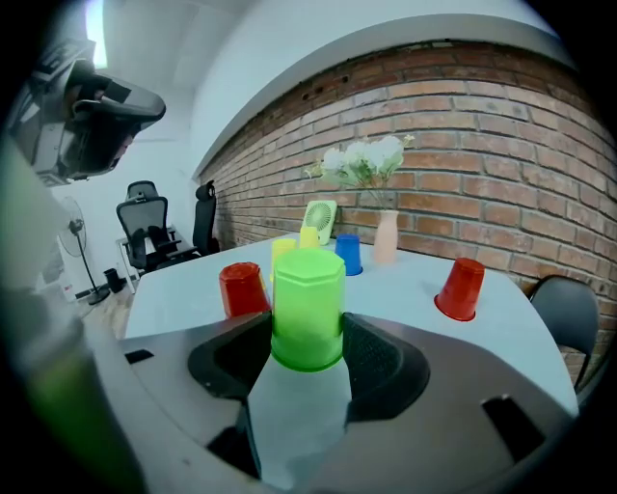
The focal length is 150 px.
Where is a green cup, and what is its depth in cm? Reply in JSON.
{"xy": [307, 307], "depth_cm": 7.8}
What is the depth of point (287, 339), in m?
0.086
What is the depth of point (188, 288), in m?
0.244
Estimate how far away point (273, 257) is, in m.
0.269
